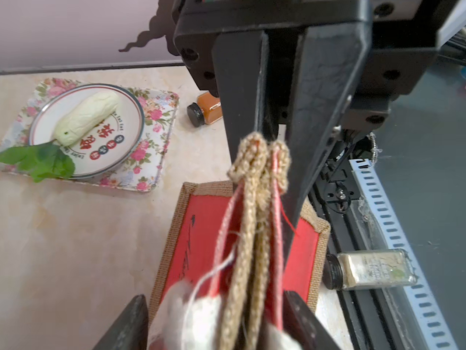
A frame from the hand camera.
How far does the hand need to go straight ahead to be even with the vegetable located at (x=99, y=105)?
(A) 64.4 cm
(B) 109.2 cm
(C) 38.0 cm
(C) 38.0 cm
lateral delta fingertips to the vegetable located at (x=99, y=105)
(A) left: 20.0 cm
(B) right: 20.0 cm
(A) left: 20.0 cm
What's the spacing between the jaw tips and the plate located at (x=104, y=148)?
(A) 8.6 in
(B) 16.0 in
(B) 16.0 in
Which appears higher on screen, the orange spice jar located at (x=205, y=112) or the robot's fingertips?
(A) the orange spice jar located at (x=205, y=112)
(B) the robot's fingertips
(A) the orange spice jar located at (x=205, y=112)
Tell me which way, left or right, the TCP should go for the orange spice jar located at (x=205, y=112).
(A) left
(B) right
(A) left
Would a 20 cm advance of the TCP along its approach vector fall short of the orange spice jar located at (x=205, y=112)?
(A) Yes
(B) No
(A) Yes
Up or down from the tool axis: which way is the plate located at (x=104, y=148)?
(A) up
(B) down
(B) down
